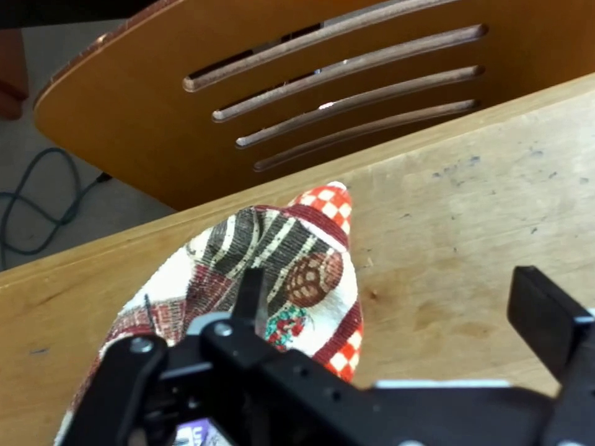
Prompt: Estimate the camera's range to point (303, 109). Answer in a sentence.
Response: It's about 36.5 centimeters away.

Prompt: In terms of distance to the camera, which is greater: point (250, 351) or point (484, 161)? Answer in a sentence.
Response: Point (484, 161) sits farther back.

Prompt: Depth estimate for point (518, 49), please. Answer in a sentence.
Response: That's 32.9 centimeters.

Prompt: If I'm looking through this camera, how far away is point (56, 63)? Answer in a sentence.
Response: I'd say 132.2 centimeters.

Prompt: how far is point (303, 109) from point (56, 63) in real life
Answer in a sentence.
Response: They're about 123.9 centimeters apart.

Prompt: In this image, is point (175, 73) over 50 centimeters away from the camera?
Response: no

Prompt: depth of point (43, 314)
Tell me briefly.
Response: Maybe 30.4 centimeters.

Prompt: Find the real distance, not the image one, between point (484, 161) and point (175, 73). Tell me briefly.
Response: approx 20.7 centimeters

